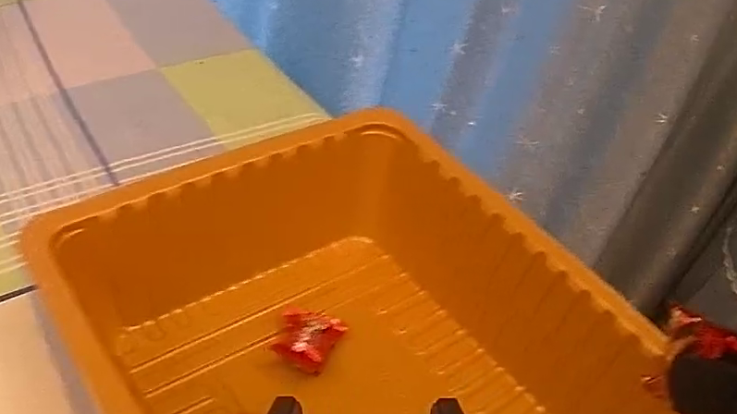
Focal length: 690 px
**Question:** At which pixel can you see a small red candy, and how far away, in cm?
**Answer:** (311, 341), 31.3 cm

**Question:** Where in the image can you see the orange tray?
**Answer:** (241, 175)

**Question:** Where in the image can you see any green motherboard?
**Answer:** Not in the image.

